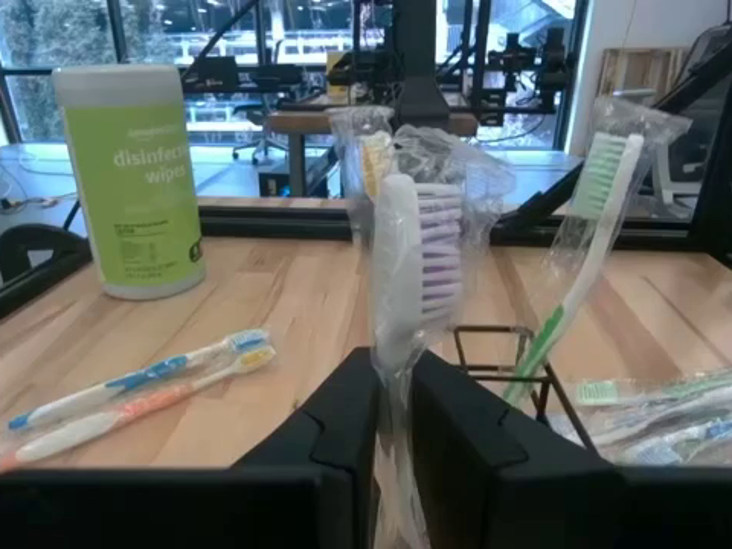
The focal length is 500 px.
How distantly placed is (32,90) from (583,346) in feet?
18.187

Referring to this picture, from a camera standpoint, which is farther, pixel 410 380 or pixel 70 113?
pixel 70 113

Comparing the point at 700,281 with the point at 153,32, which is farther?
the point at 153,32

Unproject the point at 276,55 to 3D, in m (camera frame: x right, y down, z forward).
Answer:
(-0.729, -1.778, 3.994)

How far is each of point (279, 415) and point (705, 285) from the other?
1.494 feet

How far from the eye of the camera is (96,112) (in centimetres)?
40.4

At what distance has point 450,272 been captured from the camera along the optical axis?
106 millimetres

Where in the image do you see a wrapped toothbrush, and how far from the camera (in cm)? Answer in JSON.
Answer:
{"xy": [400, 243], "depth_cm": 10.2}

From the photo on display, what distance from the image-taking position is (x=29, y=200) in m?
3.541

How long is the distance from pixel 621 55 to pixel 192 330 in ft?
14.848

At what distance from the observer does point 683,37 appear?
3.873m

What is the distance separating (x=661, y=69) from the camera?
12.870 feet

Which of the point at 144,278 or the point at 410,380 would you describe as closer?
the point at 410,380

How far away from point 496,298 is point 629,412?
7.53 inches

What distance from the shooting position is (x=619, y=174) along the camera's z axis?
0.554 feet

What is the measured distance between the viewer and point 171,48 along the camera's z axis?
4.322m

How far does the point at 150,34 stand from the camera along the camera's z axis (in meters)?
4.283

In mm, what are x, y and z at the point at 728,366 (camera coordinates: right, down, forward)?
(270, 69, 375)
